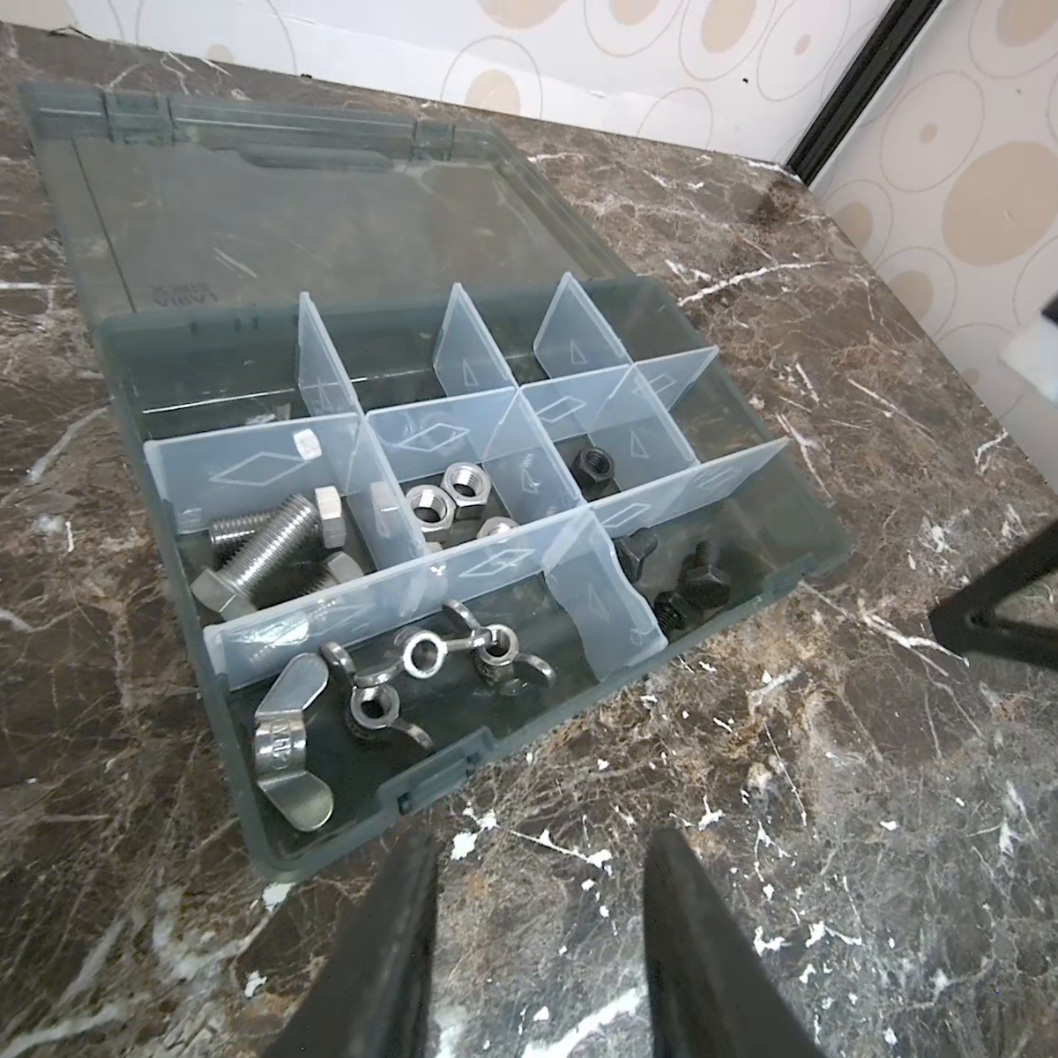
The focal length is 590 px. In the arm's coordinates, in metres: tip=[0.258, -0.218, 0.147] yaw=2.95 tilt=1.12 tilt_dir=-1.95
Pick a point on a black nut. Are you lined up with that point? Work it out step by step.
Black nut: pixel (593, 465)
Where the gripper would land, going straight down: (390, 920)
Error right in the image ≈ 0.083 m
Error up in the image ≈ 0.206 m
Image right, in the arm's axes = (cos(yaw), sin(yaw)) = (cos(2.95), sin(2.95)) = (-0.982, 0.190)
Image up, in the arm's axes = (-sin(yaw), cos(yaw)) = (-0.190, -0.982)
Move = error right × image right + error up × image up = 0.083 × (-0.982, 0.190) + 0.206 × (-0.190, -0.982) = (-0.121, -0.187) m
Goal = tip + move = (0.258, -0.218) + (-0.121, -0.187) = (0.137, -0.405) m
Distance to move = √((-0.121)² + (-0.187)²) = 0.223 m
Lined up (within 0.02 m)? 0.223 ≥ 0.02, so no
